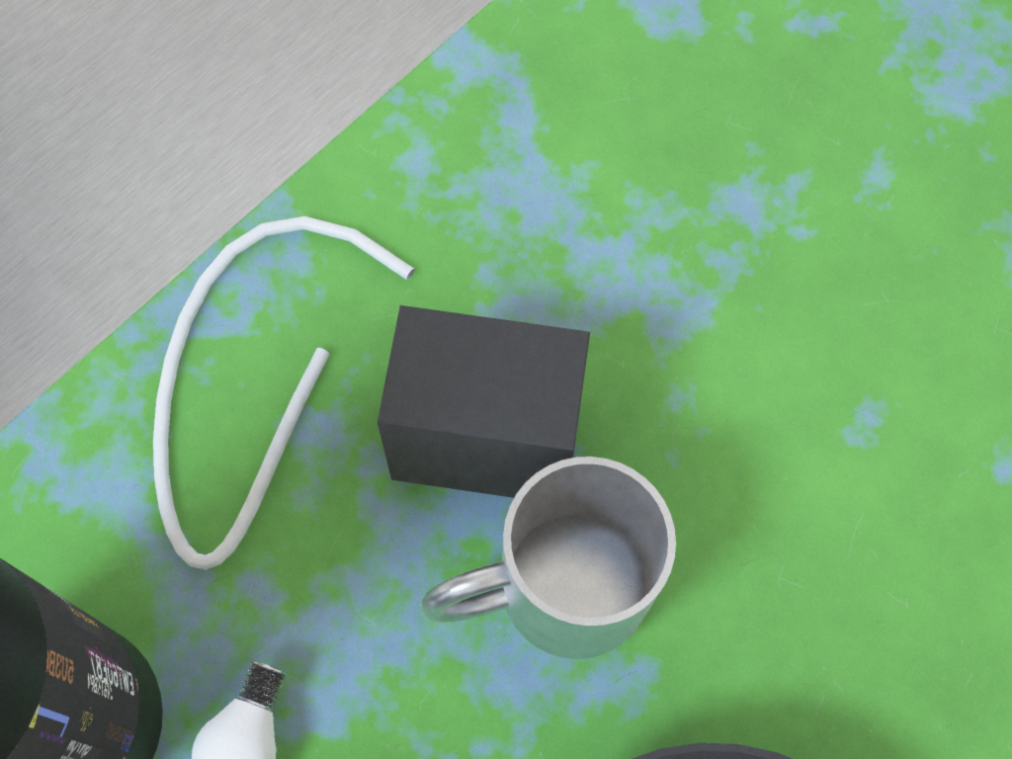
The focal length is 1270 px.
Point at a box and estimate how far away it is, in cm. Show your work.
Pixel: (479, 399)
Edge pixels: (383, 391), (578, 418)
Size in pixels = √((578 − 383)² + (418 − 391)²) = 197 px
Real size ≈ 8.0 cm
Distance from the camera = focal length × real size / size in pixels = 1270 × 8.0 / 197 = 51.6 cm
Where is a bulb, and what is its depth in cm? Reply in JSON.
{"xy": [244, 720], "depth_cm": 52.2}
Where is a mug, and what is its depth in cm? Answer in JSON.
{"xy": [571, 560], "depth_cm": 57.4}
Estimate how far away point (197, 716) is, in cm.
55.1
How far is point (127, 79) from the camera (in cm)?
164.4
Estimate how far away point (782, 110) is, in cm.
66.5
